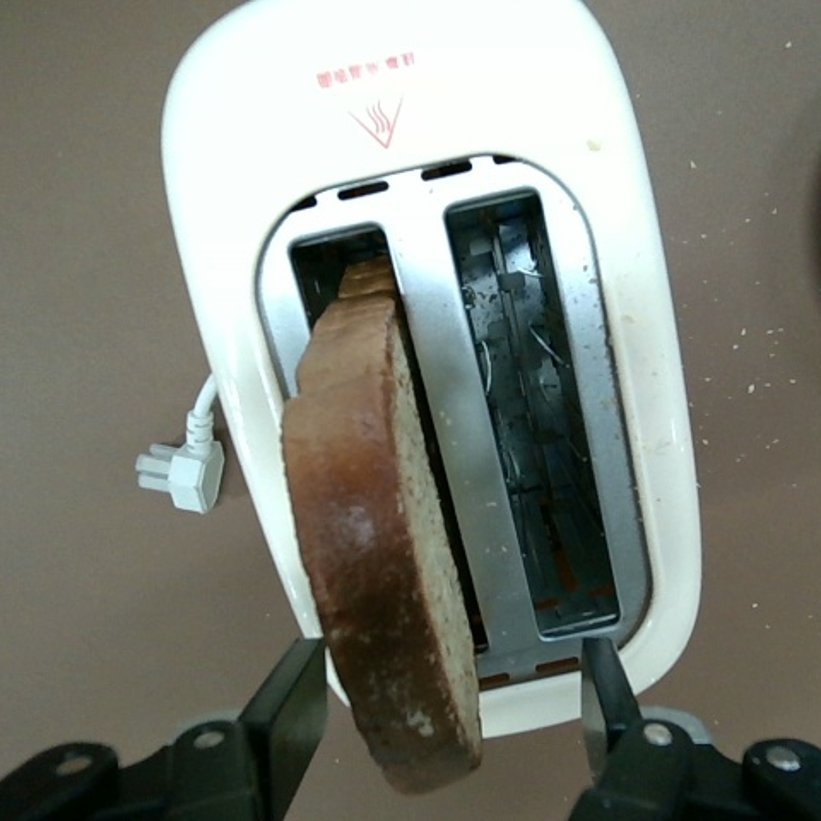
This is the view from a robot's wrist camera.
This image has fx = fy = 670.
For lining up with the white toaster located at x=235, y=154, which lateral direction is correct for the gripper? left
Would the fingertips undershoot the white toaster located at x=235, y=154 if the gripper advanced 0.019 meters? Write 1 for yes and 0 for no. 0
